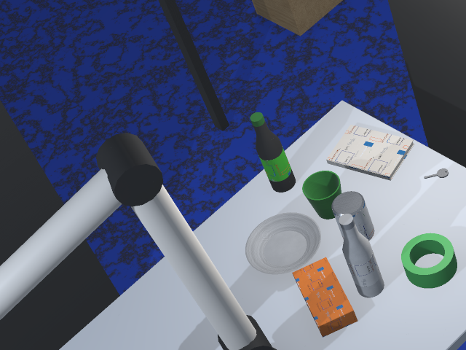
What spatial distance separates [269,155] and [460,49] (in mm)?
539

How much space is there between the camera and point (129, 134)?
83.55 inches

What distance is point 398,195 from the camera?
2.82 meters

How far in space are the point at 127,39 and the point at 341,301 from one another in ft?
8.03

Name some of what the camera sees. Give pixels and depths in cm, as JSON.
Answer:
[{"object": "book", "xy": [370, 152], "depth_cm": 291.6}, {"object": "can", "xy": [356, 209], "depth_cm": 267.8}]

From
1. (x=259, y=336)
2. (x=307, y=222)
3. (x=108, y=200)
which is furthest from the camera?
(x=307, y=222)

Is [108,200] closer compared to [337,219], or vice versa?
[108,200]

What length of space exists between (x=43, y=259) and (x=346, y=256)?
0.73 meters

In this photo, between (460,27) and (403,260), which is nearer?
(403,260)

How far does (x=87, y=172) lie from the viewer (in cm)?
437.5

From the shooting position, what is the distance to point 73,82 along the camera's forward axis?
4.75m

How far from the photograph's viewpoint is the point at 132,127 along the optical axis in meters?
4.46

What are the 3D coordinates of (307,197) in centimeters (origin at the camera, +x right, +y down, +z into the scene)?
(17.0, 5.2, 278.2)

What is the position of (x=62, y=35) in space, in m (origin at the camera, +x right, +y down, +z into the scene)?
(-0.694, -0.567, 4.979)

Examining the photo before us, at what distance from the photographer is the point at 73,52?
16.008ft

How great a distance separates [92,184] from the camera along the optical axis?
209.4cm

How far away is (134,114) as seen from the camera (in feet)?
14.79

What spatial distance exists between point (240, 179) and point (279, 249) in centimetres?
131.7
